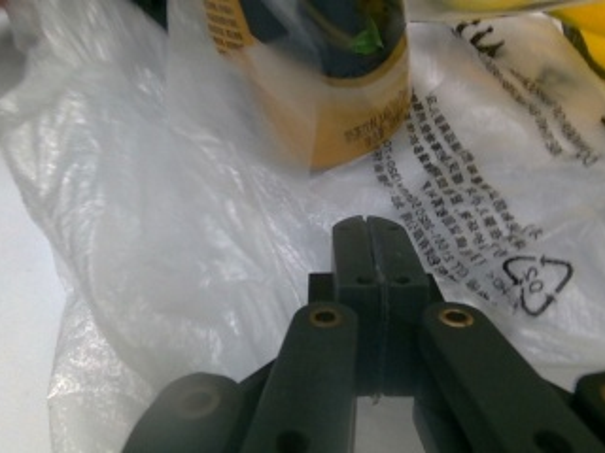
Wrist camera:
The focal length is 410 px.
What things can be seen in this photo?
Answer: A dark gripper, a translucent plastic bag with black printing, a mostly orange and dark can-like container, and something yellow at the top right corner.
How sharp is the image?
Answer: Somewhat soft and grainy
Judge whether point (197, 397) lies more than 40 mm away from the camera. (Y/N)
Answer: Y
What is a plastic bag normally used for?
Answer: It is used for holding and carrying items such as shopping.
